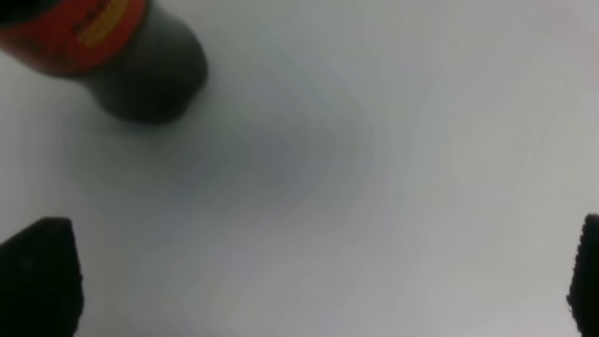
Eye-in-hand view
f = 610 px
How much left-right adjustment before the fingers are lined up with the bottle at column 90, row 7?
Left: 7.2 centimetres.

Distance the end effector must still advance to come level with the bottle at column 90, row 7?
Roughly 9.1 centimetres.

